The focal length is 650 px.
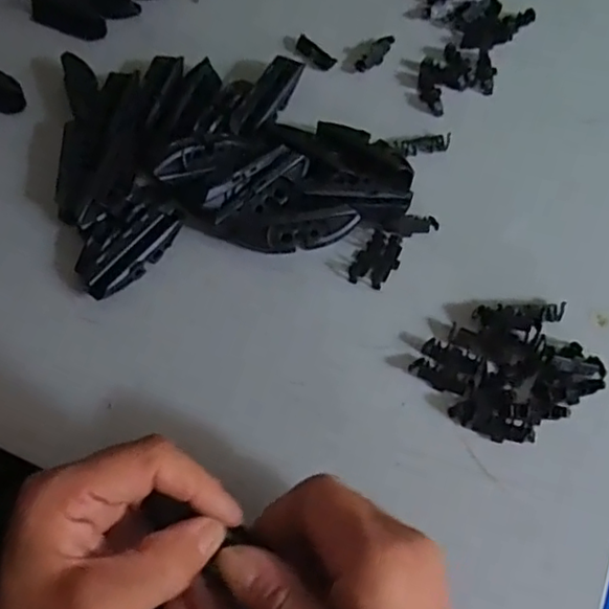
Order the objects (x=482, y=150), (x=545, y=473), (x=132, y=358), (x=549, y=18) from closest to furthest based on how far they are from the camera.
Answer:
(x=545, y=473)
(x=132, y=358)
(x=482, y=150)
(x=549, y=18)

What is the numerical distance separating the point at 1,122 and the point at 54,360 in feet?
0.67

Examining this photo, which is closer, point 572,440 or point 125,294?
point 572,440

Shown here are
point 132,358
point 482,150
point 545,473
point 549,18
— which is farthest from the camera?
point 549,18

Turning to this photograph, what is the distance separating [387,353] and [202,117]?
0.20 m

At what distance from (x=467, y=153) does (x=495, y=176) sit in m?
0.02

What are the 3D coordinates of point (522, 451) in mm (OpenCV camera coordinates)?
(111, 75, 329)

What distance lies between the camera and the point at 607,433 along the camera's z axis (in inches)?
13.01

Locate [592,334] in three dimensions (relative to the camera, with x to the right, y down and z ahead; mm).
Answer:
(157, 16, 353)

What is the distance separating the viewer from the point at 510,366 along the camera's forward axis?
34.6 cm

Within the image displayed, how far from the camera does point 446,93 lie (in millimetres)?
432

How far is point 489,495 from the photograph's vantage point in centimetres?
32.4

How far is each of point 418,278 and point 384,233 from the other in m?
0.03

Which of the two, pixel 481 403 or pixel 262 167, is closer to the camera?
pixel 481 403

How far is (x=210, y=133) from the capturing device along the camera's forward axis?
16.18 inches

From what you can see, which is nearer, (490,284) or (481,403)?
(481,403)

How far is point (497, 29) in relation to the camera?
45.3 centimetres

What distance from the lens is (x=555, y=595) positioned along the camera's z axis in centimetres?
30.1

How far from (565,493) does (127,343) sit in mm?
246

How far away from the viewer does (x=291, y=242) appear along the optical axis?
1.252 feet

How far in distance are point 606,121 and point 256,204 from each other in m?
0.23

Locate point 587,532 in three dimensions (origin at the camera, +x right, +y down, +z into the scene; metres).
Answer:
(0.136, 0.109, 0.311)

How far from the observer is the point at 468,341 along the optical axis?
35.4 cm
